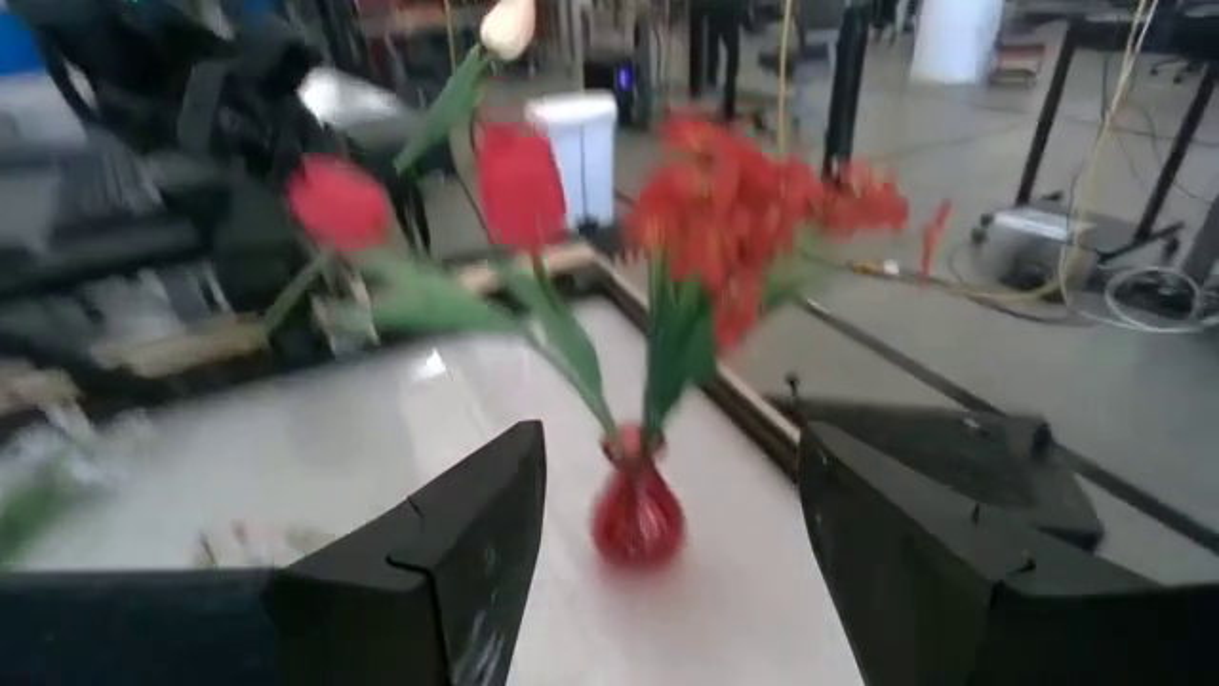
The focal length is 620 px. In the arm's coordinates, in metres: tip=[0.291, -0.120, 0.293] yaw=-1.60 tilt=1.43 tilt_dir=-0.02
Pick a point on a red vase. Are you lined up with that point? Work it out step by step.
Red vase: pixel (637, 515)
Where the gripper would land if it went straight down: below the picture
Gap right in the picture ≈ -0.011 m
Gap up in the picture ≈ 0.225 m
Picture right, in the arm's axes = (cos(yaw), sin(yaw)) = (cos(-1.60), sin(-1.60)) = (-0.029, -1.000)
Picture up, in the arm's axes = (-sin(yaw), cos(yaw)) = (1.000, -0.029)
Move = gap right * picture right + gap up * picture up = -0.011 * (-0.029, -1.000) + 0.225 * (1.000, -0.029) = (0.225, 0.004) m
Goal = tip + move = (0.291, -0.120) + (0.225, 0.004) = (0.516, -0.116) m
Length of the move = sqrt(0.225^2 + 0.004^2) = 0.225 m
Lined up (within 0.02 m)? 0.225 >= 0.02, so no
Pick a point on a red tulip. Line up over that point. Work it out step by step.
Red tulip: pixel (519, 170)
Where the gripper would land if it went straight down: below the picture
Gap right in the picture ≈ -0.044 m
Gap up in the picture ≈ 0.129 m
Picture right, in the arm's axes = (cos(yaw), sin(yaw)) = (cos(-1.60), sin(-1.60)) = (-0.029, -1.000)
Picture up, in the arm's axes = (-sin(yaw), cos(yaw)) = (1.000, -0.029)
Move = gap right * picture right + gap up * picture up = -0.044 * (-0.029, -1.000) + 0.129 * (1.000, -0.029) = (0.130, 0.040) m
Goal = tip + move = (0.291, -0.120) + (0.130, 0.040) = (0.421, -0.080) m
Length of the move = sqrt(0.130^2 + 0.040^2) = 0.136 m
Lined up before the move (within 0.02 m)? 0.136 >= 0.02, so no
